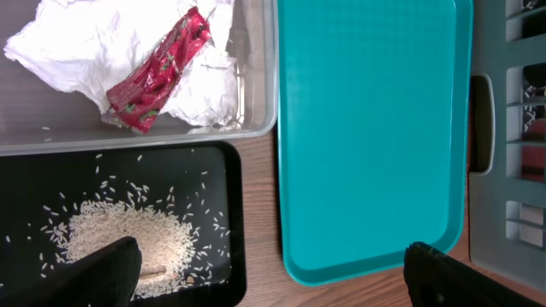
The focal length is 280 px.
Query: What is the current distance between the fingertips and the teal tray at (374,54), in inches? Answer in JSON.
Result: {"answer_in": 13.8}
Query: How far apart are the jaw tips and the red wrapper, in inches? Answer in JSON.
Result: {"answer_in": 8.0}
